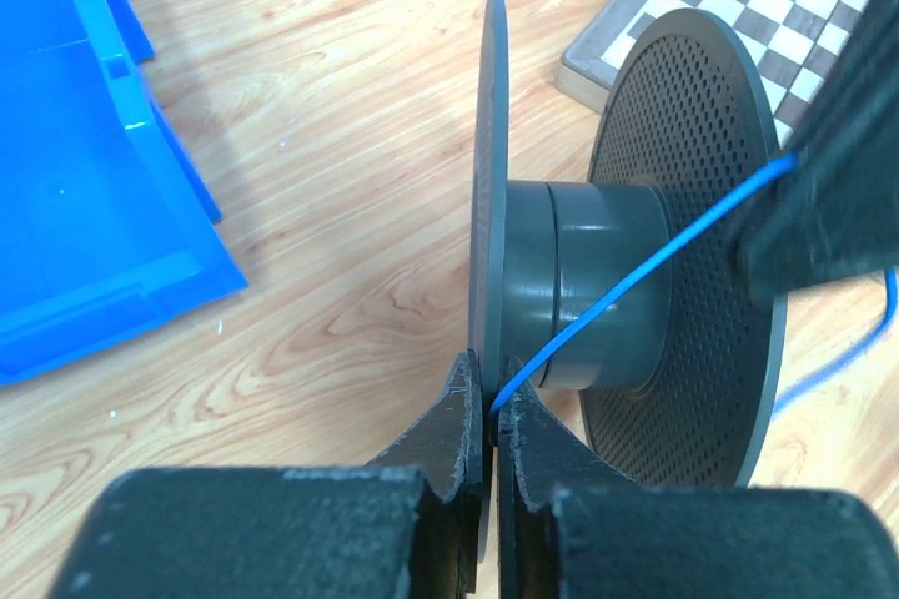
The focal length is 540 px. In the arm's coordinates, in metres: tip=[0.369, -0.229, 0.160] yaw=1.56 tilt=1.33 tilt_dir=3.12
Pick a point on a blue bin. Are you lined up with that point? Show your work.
Blue bin: at (93, 252)
Where the gripper would land if it went straight down: (492, 367)
Offset right in the picture ≈ -0.213 m
Offset up in the picture ≈ 0.102 m
Picture right, in the arm's axes = (cos(yaw), sin(yaw)) = (cos(1.56), sin(1.56)) = (0.011, 1.000)
Picture up, in the arm's axes = (-sin(yaw), cos(yaw)) = (-1.000, 0.011)
Move = offset right * picture right + offset up * picture up = -0.213 * (0.011, 1.000) + 0.102 * (-1.000, 0.011) = (-0.104, -0.212) m
Goal = tip + move = (0.369, -0.229) + (-0.104, -0.212) = (0.265, -0.441) m
Length of the move = sqrt((-0.104)^2 + (-0.212)^2) = 0.236 m
Lined up (within 0.02 m)? 0.236 >= 0.02, so no
